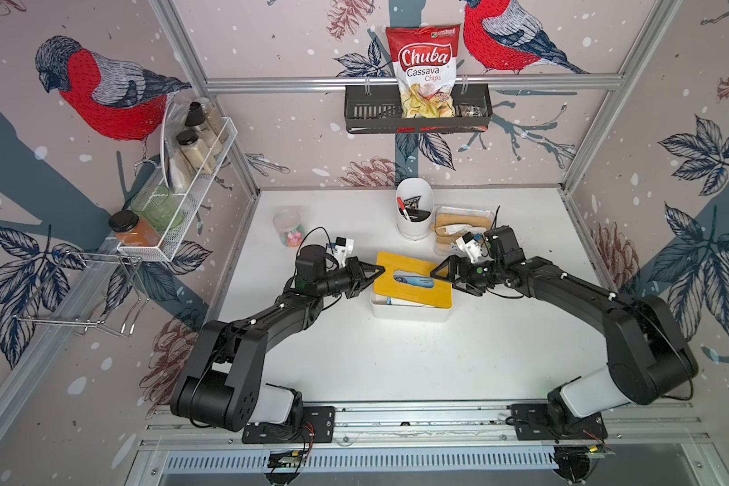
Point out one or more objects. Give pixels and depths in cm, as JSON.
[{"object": "white pen holder cup", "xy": [414, 196], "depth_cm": 105.3}]
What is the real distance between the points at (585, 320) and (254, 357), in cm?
51.0
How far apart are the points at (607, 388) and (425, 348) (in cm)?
42.6
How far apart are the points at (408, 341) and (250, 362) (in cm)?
50.5
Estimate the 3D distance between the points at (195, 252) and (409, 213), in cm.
63.3
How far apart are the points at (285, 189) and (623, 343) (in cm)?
112.5
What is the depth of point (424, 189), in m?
1.01
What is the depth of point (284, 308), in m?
0.60
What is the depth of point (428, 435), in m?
0.74
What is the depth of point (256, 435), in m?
0.73
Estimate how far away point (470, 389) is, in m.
0.82
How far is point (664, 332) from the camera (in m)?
0.46
